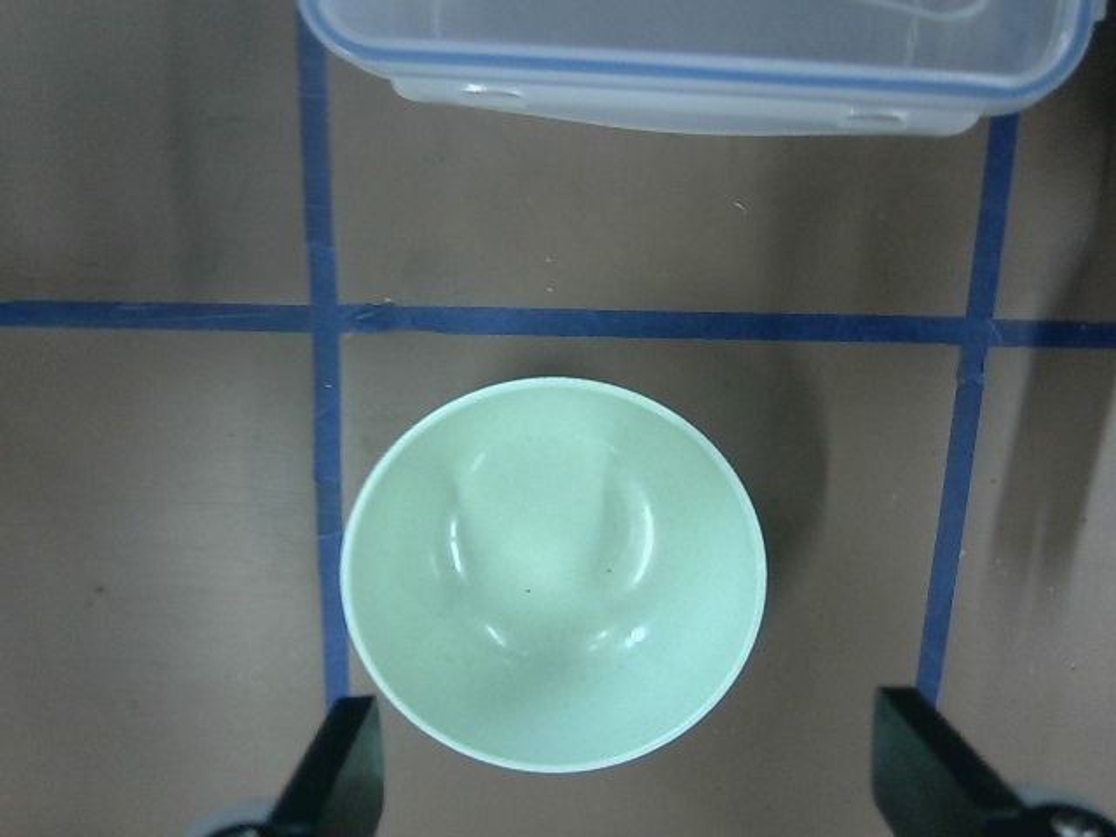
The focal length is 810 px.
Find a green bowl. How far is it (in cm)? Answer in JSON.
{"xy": [555, 572], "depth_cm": 31.0}
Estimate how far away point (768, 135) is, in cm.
27.3
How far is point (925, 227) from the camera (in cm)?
28.4
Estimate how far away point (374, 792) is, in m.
0.140
